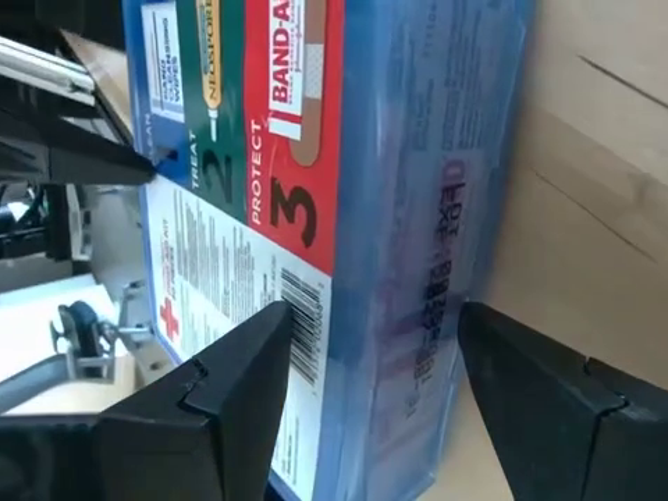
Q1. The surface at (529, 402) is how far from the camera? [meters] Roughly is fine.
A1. about 0.07 meters

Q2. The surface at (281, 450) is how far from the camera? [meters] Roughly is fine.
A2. about 0.12 meters

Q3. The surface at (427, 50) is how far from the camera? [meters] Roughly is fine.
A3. about 0.08 meters

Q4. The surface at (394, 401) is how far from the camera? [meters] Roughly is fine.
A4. about 0.10 meters

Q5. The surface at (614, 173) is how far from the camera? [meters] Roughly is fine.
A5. about 0.09 meters

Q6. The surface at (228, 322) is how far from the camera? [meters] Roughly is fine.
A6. about 0.13 meters

